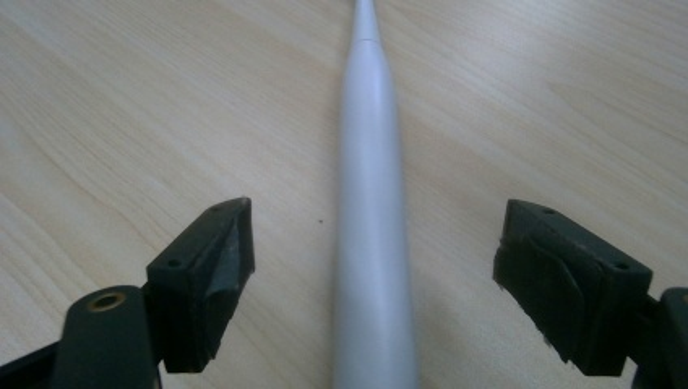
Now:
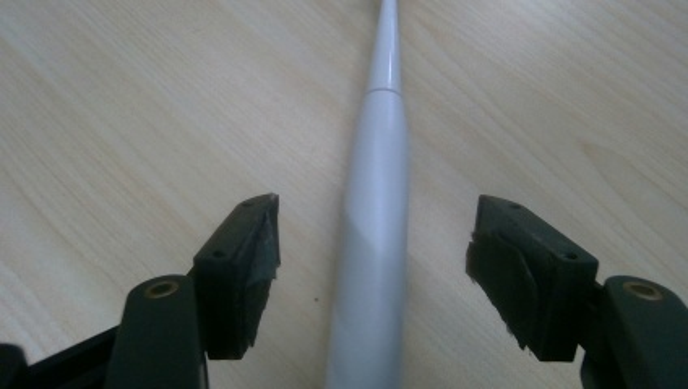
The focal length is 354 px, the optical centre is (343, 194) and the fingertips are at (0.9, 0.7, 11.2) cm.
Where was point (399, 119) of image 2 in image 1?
[382, 62]
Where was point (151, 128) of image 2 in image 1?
[162, 95]
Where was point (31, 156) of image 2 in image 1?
[51, 122]
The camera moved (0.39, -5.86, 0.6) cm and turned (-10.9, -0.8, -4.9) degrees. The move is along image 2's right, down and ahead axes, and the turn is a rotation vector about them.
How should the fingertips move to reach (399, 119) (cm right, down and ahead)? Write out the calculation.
In image 1: (382, 62)
Lens distortion: small
With the camera's turn undone = (382, 62) rotated by (10.9, 0.8, 4.9) degrees = (406, -17)
Disparity in y = -17 − 119 = -136 px
Pixels from centre = -17 − 194 = -211 px
Depth = (focal length × move down − pixels from centre × move ahead) / disparity = (354 × (-5.86) − (-211) × 0.6) / (-136) = (-2074.44 − (-126.6)) / (-136) = -1947.84 / (-136) = 14.3 cm
Right of the camera = (x − centre x) × depth / focal length = (399 − 343) × 14.3 / 354 = 2.3 cm
Down from the camera = (y − centre y) × depth / focal length = (119 − 194) × 14.3 / 354 = -3.0 cm
Offset = (right, down, depth) − fingertips = (2.3, -3.0, 14.3) − (0.9, 0.7, 11.2) = (1.4, -3.7, 3.1) cm
Would the fingertips close on that exact spot? no
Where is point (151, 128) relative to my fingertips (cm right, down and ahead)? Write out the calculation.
In image 1: (162, 95)
Lens distortion: small
With the camera's turn undone = (162, 95) rotated by (10.9, 0.8, 4.9) degrees = (167, 2)
Disparity in y = 2 − 128 = -126 px
Pixels from centre = 2 − 194 = -192 px
Depth = (focal length × move down − pixels from centre × move ahead) / disparity = (354 × (-5.86) − (-192) × 0.6) / (-126) = (-2074.44 − (-115.2)) / (-126) = -1959.24 / (-126) = 15.5 cm
Right of the camera = (x − centre x) × depth / focal length = (151 − 343) × 15.5 / 354 = -8.4 cm
Down from the camera = (y − centre y) × depth / focal length = (128 − 194) × 15.5 / 354 = -2.9 cm
Offset = (right, down, depth) − fingertips = (-8.4, -2.9, 15.5) − (0.9, 0.7, 11.2) = (-9.3, -3.6, 4.3) cm
Would the fingertips close on that exact spot? no
